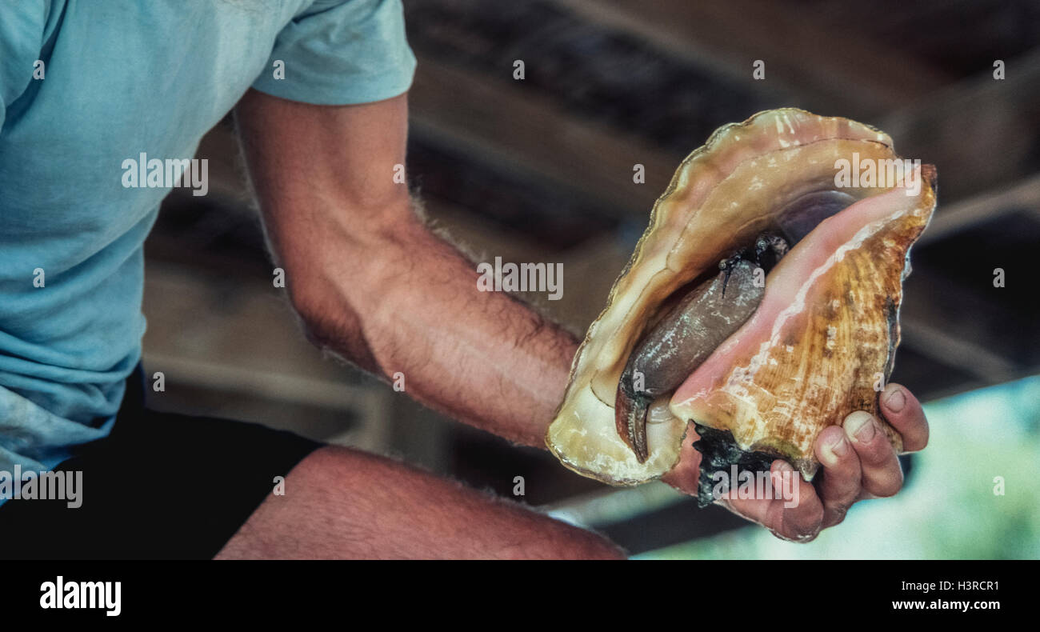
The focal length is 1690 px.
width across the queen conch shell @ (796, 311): 16.2 centimetres
